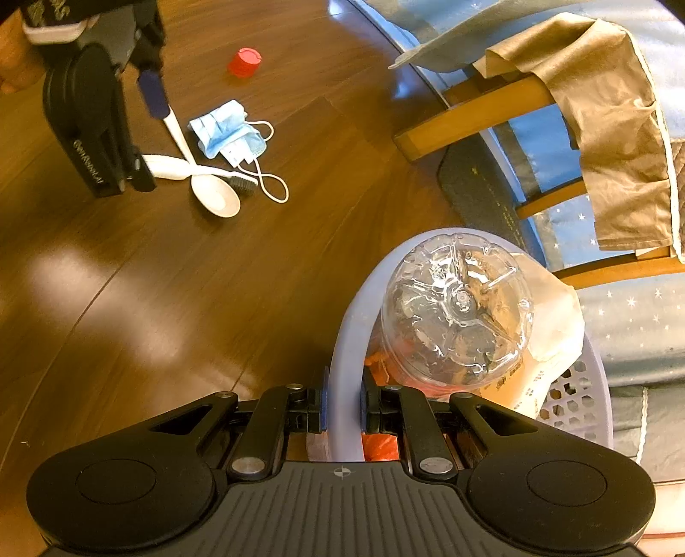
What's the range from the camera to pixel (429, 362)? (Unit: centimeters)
14.0
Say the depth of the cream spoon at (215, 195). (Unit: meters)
0.275
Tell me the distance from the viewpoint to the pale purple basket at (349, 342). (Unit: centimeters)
12.3
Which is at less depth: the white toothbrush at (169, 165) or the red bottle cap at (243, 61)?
white toothbrush
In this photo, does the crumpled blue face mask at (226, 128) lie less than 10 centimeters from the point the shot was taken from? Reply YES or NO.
NO
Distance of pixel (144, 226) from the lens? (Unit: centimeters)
24.2
